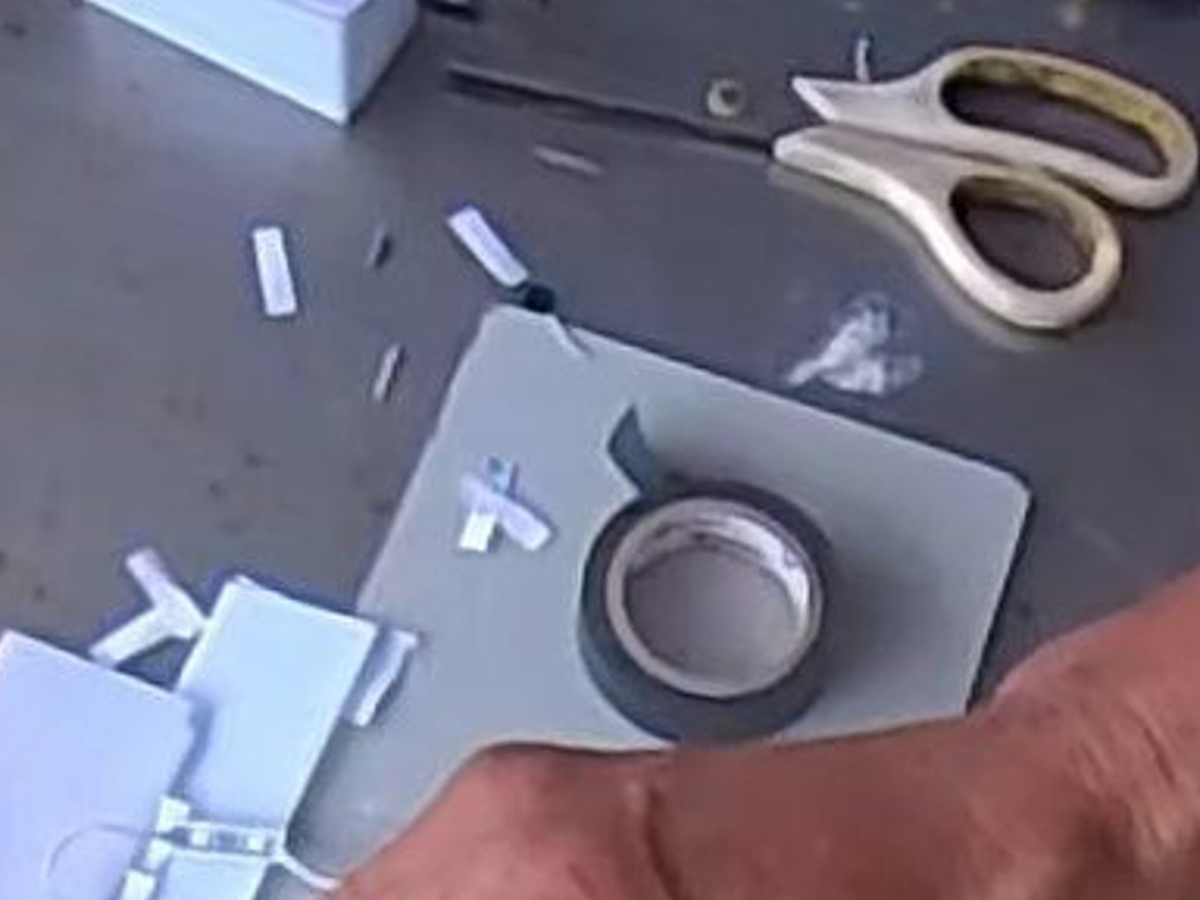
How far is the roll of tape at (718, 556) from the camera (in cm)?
54.7
